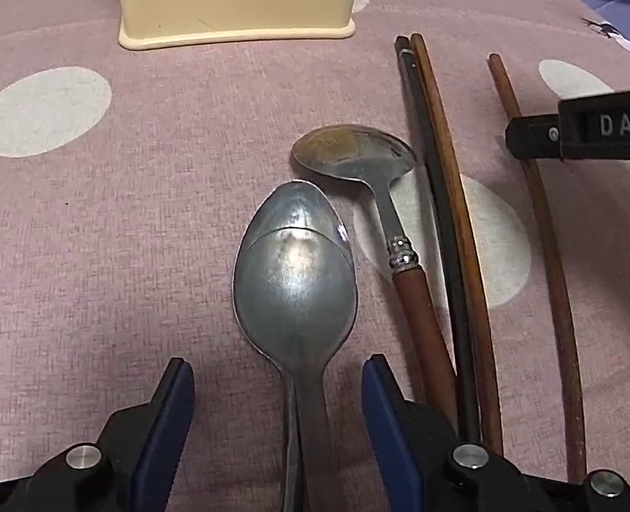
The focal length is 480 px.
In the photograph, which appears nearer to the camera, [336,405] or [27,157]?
[336,405]

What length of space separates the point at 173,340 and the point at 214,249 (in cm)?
3.6

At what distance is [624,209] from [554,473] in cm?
14.2

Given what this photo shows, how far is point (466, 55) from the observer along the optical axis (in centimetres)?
26.1

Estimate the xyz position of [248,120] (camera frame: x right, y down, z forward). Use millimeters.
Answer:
(-28, -58, 197)

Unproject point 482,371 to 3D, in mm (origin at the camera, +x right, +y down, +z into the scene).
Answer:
(52, 35, 137)

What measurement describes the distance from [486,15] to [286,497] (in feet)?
1.123

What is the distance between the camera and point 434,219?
0.173 meters

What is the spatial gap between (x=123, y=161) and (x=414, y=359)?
0.131m

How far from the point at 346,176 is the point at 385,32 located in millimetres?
145

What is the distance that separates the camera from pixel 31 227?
151 mm

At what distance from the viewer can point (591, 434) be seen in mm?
132

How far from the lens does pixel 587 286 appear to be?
168 millimetres

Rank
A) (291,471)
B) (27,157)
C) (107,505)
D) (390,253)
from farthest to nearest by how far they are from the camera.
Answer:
(27,157) → (390,253) → (291,471) → (107,505)

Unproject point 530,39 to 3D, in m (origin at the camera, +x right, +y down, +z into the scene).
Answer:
(0.161, -0.156, 0.297)

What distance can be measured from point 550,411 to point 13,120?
25.0 centimetres

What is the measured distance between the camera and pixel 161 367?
0.425 ft

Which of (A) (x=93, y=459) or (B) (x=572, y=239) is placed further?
(B) (x=572, y=239)

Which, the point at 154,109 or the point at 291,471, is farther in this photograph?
the point at 154,109

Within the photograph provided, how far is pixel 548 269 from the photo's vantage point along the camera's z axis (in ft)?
0.559

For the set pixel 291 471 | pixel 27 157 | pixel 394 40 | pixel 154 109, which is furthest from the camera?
pixel 394 40

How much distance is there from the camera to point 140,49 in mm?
223

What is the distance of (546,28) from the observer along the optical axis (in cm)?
31.7
